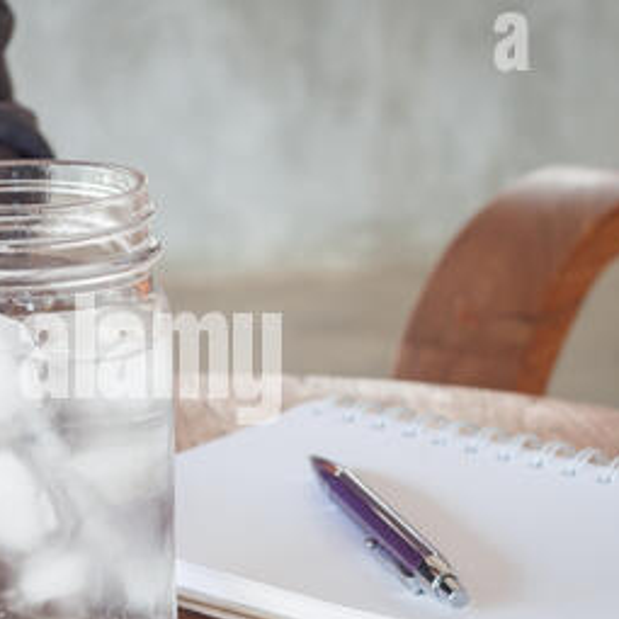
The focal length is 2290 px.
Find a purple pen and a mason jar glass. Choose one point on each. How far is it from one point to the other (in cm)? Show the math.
Purple pen: at (392, 535), depth ≈ 65.9 cm
Mason jar glass: at (25, 433), depth ≈ 58.4 cm
Offset across the image ≈ 10.6 cm
Depth offset = 65.9 − 58.4 = 7.5 cm
Distance = √(offset across the image² + depth offset²) = √(10.6² + 7.5²) = 13.0 cm
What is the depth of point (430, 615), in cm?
62.6
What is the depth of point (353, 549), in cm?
66.9
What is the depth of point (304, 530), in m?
0.686
